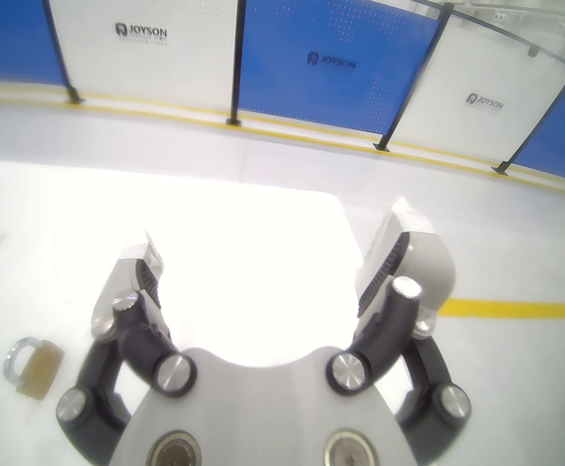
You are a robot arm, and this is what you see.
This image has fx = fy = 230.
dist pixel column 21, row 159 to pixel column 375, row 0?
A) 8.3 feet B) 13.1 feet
A
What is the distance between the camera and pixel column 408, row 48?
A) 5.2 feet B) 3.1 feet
A
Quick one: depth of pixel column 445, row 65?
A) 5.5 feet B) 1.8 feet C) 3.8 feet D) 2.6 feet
A
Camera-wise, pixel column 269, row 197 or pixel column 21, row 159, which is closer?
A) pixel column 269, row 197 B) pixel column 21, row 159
A
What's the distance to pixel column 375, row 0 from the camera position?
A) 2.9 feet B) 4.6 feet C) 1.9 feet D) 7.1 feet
B
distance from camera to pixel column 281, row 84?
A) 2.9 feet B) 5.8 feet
B
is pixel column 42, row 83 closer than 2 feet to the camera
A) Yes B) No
B
